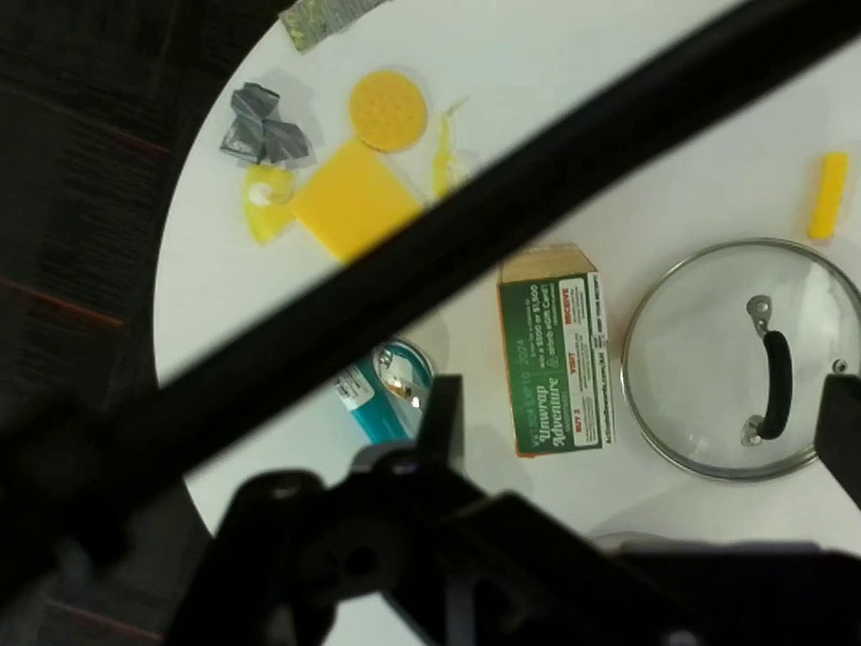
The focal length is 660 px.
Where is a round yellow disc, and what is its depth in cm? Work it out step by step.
Position in the image: (388, 110)
Endpoints: (375, 71), (400, 150)
Apparent size = √((400 - 375)² + (150 - 71)²) = 83 px
Real size ≈ 4.9 cm
Distance from the camera = focal length × real size / apparent size = 660 × 4.9 / 83 = 39.0 cm
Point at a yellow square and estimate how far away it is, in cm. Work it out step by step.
Position in the image: (356, 199)
Endpoints: (315, 236), (390, 170)
Apparent size = √((390 - 315)² + (236 - 170)²) = 100 px
Real size ≈ 6.4 cm
Distance from the camera = focal length × real size / apparent size = 660 × 6.4 / 100 = 42.2 cm
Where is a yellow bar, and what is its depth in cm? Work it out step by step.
Position in the image: (830, 193)
Endpoints: (819, 241), (837, 152)
Apparent size = √((837 - 819)² + (241 - 152)²) = 91 px
Real size ≈ 5.5 cm
Distance from the camera = focal length × real size / apparent size = 660 × 5.5 / 91 = 39.9 cm
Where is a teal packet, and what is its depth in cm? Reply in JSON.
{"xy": [377, 418], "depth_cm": 42.9}
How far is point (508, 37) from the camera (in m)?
0.398
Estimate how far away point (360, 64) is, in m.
0.403
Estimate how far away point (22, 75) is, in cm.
108.6
